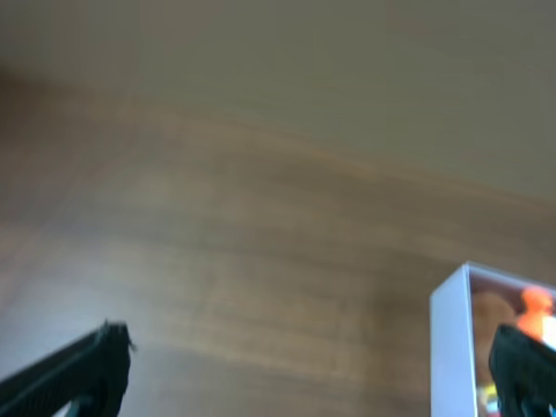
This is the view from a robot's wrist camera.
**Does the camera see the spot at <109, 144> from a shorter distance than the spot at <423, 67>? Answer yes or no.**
No

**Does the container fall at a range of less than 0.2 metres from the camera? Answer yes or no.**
No

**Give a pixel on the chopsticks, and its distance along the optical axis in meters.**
I can't see the chopsticks here.

